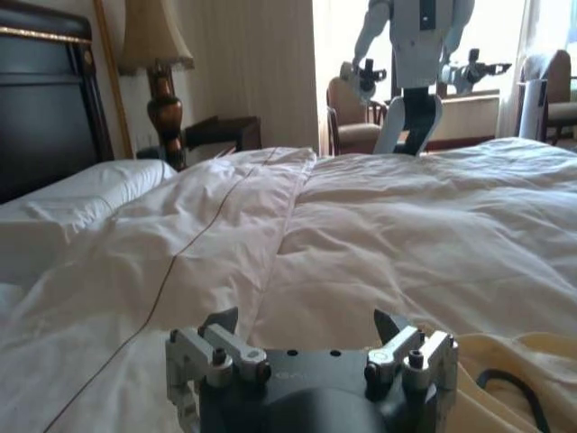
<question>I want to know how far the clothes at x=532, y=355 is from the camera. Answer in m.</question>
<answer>Roughly 0.382 meters.</answer>
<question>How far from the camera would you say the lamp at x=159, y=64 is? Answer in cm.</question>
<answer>Looks like 172.2 centimeters.</answer>
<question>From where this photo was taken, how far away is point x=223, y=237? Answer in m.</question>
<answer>0.630 meters from the camera.</answer>
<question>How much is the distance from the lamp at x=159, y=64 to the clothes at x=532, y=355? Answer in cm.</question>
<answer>The distance is about 192.1 centimeters.</answer>
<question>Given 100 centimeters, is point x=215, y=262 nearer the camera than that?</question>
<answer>Yes.</answer>
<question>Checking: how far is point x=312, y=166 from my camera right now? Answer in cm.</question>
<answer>Somewhere near 125.6 centimeters.</answer>
